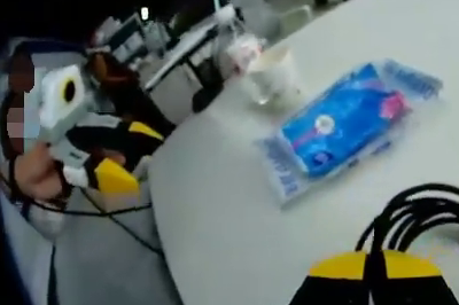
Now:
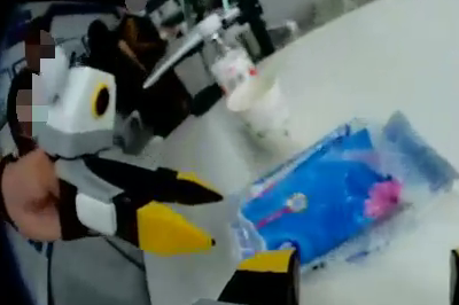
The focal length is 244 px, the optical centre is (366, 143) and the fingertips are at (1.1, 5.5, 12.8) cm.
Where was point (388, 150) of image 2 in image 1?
[388, 78]
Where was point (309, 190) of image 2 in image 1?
[333, 113]
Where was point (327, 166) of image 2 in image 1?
[345, 94]
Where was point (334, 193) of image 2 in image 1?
[353, 110]
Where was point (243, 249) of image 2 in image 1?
[282, 174]
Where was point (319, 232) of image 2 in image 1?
[346, 138]
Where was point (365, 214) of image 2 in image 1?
[381, 118]
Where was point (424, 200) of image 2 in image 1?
[420, 106]
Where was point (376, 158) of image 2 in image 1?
[381, 83]
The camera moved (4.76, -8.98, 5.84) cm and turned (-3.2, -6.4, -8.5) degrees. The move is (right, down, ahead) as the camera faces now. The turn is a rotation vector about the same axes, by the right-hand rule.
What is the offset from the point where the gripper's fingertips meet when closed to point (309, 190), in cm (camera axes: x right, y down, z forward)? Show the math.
Match in image 1: (333, 113)
Lens distortion: small
With the camera's turn undone = (333, 113) rotated by (3.2, 6.4, 8.5) degrees = (366, 97)
Shift in y = 97 − 190 = -93 px
Pixels from centre = 97 − 143 = -46 px
Depth = (focal length × move down − pixels from centre × move ahead) ÷ shift = (244 × (-8.98) − (-46) × 5.84) ÷ (-93) = (-2191.12 − (-268.64)) ÷ (-93) = -1922.48 ÷ (-93) = 20.7 cm
Right of the camera ≈ -5.0 cm
Down from the camera ≈ 4.1 cm
From the fingertips = (right, down, depth) − fingertips = (-5.0, 4.1, 20.7) − (1.1, 5.5, 12.8) = (-6.1, -1.4, 7.9) cm
Would the fingertips close on that exact spot? no
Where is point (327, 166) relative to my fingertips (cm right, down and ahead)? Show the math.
Match in image 1: (345, 94)
Lens distortion: small
With the camera's turn undone = (345, 94) rotated by (3.2, 6.4, 8.5) degrees = (381, 79)
Shift in y = 79 − 166 = -87 px
Pixels from centre = 79 − 143 = -64 px
Depth = (focal length × move down − pixels from centre × move ahead) ÷ shift = (244 × (-8.98) − (-64) × 5.84) ÷ (-87) = (-2191.12 − (-373.76)) ÷ (-87) = -1817.36 ÷ (-87) = 20.9 cm
Right of the camera = (x − centre x) × depth ÷ focal length = (327 − 366) × 20.9 ÷ 244 = -3.3 cm
Down from the camera = (y − centre y) × depth ÷ focal length = (166 − 143) × 20.9 ÷ 244 = 2.0 cm
From the fingertips = (right, down, depth) − fingertips = (-3.3, 2.0, 20.9) − (1.1, 5.5, 12.8) = (-4.4, -3.5, 8.1) cm
Would the fingertips close on that exact spot? no
